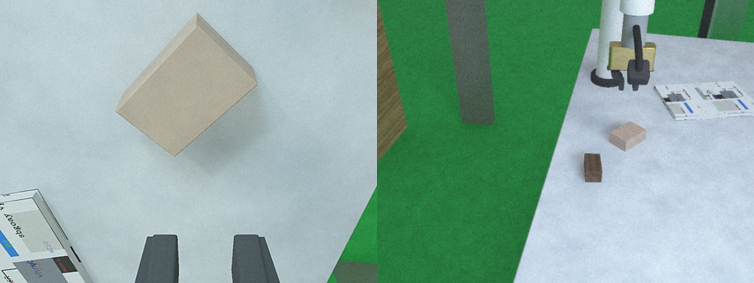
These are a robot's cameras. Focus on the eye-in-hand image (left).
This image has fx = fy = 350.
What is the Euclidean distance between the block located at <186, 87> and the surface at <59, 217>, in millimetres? 179 millimetres.
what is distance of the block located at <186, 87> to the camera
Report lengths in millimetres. 198 millimetres.
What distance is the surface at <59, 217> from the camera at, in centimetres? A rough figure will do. 30 centimetres.
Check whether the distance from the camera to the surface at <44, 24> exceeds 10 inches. No.
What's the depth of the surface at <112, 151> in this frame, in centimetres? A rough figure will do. 26 centimetres.
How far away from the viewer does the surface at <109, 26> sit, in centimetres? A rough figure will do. 21 centimetres.
